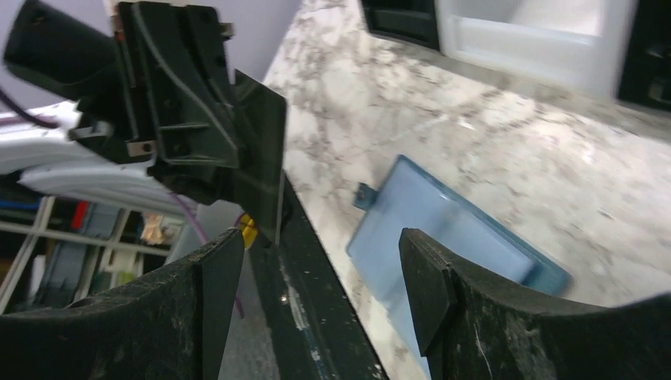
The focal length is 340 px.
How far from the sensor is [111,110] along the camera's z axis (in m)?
0.282

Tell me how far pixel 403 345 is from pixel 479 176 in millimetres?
131

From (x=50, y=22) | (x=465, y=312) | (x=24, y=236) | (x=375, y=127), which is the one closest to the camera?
(x=465, y=312)

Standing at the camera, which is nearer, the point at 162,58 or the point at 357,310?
the point at 162,58

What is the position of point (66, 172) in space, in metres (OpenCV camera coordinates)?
(-0.346, -0.025, 0.432)

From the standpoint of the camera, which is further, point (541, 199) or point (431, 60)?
point (431, 60)

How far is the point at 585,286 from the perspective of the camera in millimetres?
169

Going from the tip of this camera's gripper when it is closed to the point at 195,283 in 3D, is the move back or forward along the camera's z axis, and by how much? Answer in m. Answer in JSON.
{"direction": "back", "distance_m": 0.054}

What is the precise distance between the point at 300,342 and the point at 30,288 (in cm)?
236.3

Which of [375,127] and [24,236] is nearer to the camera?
[375,127]

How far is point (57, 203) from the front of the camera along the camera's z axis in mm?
2059

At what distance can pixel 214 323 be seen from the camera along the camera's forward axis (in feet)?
0.356

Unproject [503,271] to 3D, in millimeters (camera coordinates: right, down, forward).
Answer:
(94, 45, 194)

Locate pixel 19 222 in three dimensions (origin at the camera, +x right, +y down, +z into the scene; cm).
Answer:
(-195.2, 18.7, 207.6)

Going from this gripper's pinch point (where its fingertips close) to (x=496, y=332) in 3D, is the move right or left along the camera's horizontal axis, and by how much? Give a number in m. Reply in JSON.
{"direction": "right", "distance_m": 0.036}

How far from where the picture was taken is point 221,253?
116 mm

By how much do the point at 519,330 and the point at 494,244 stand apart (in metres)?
0.164

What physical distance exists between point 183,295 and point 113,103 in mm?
255

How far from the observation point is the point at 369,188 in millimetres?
291

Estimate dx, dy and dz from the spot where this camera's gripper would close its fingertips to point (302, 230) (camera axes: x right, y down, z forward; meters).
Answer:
(-0.034, 0.026, 0.249)

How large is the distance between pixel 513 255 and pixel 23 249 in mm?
2770

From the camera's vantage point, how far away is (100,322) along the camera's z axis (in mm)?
57

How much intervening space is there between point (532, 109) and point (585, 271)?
10.3 cm

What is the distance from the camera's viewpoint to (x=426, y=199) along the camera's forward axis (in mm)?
254

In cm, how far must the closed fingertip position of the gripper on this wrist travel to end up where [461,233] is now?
11.5

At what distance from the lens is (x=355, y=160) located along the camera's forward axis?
353 mm

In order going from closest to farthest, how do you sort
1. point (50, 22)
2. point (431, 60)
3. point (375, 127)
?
point (50, 22)
point (431, 60)
point (375, 127)
